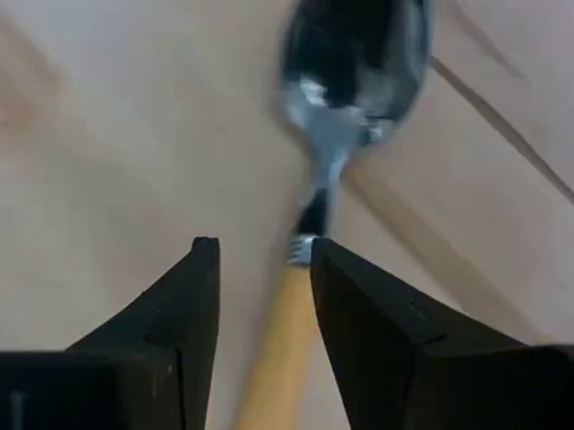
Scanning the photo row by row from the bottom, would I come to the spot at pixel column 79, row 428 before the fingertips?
yes

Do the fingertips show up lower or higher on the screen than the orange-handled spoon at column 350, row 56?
lower

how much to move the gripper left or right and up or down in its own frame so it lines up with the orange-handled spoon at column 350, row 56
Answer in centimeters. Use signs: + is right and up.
(2.3, 4.7)

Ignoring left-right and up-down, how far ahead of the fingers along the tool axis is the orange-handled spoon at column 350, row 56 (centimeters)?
3.5

